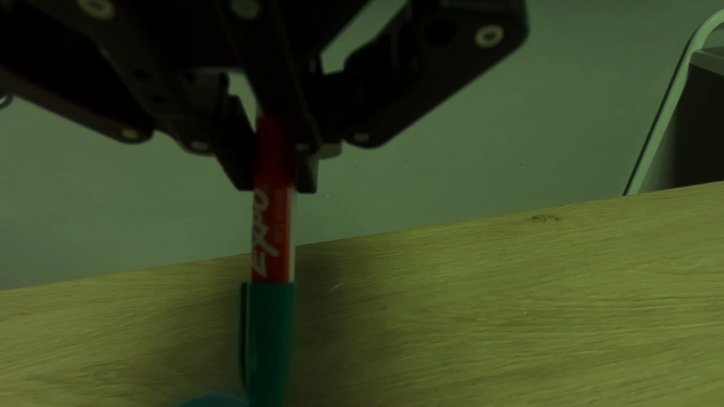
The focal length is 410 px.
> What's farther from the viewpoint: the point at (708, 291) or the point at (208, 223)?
point at (208, 223)
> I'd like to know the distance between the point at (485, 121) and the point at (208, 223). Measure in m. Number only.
0.509
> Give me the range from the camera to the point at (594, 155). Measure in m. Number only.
0.790
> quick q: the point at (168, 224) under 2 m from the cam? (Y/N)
Y
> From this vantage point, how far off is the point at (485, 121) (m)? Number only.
0.721
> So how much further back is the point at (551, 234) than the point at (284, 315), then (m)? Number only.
0.189
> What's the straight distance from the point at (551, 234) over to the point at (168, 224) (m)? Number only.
0.599
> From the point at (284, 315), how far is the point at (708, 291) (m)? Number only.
0.304
